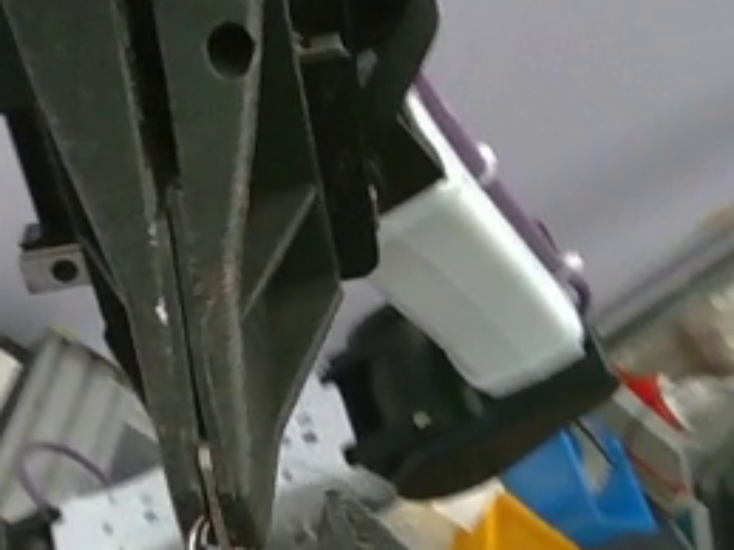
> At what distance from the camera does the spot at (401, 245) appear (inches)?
16.6 in
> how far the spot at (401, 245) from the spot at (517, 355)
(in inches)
4.4 in
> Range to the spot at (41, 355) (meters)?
0.913 m
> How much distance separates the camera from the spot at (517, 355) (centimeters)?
50.7 cm
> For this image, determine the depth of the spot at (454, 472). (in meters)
0.550 m
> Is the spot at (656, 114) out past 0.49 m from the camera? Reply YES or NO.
YES
